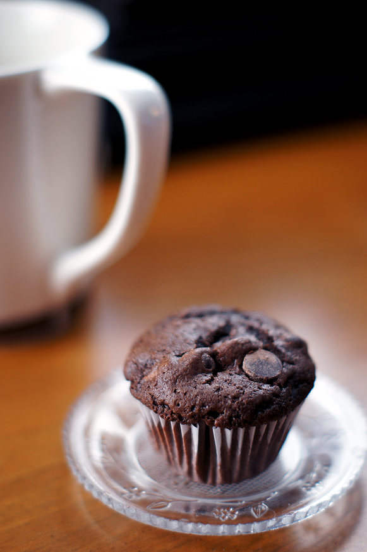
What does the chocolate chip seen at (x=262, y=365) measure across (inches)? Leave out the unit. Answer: 0.6
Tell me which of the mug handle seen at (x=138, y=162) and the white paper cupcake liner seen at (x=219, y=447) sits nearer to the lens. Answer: white paper cupcake liner
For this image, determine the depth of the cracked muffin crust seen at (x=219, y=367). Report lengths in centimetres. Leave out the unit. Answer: 32.1
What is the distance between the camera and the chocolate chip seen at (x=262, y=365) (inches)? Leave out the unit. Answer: 12.5
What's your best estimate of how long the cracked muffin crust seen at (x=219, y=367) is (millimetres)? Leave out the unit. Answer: 68
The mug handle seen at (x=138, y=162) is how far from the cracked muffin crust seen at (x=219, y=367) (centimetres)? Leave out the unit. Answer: 9.8
